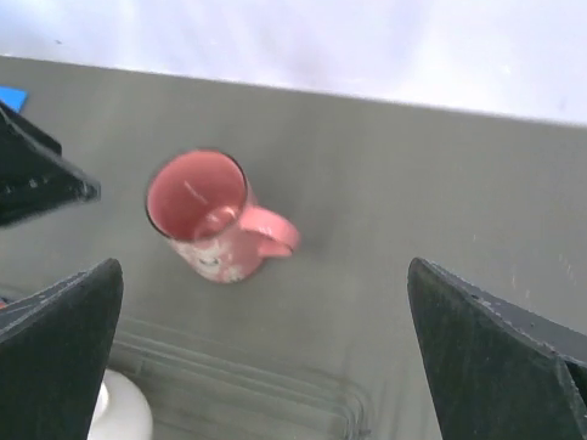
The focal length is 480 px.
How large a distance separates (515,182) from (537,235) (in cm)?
5.7

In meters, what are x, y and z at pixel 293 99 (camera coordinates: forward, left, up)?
(0.557, 0.000, 0.142)

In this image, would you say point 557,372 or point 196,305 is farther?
point 196,305

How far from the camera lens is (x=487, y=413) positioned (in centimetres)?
9.8

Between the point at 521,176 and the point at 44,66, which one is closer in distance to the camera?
the point at 521,176

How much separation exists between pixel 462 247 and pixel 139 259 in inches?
12.80

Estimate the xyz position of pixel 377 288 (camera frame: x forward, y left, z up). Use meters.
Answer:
(0.454, -0.079, -0.064)

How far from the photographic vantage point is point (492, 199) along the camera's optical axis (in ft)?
1.56

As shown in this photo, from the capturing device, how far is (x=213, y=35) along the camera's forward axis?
0.52 metres

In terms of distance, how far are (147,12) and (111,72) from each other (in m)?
0.14

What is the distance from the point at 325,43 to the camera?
1.584 ft

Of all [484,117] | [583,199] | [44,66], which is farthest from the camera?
[44,66]

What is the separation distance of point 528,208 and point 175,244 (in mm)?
337

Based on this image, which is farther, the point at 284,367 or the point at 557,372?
the point at 284,367

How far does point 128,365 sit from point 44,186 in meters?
0.22

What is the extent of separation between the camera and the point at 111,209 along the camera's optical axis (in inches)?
20.63

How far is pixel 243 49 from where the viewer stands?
52.3cm

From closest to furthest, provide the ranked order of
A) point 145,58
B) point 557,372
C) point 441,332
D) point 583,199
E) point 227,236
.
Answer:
point 557,372
point 441,332
point 227,236
point 583,199
point 145,58

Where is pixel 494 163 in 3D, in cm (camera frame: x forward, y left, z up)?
(49.3, -20.6, 5.8)

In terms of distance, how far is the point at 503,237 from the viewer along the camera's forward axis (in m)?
0.46

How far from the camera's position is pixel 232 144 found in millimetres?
541

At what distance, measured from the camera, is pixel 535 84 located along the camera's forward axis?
46.4cm

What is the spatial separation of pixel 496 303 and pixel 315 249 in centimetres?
36.9
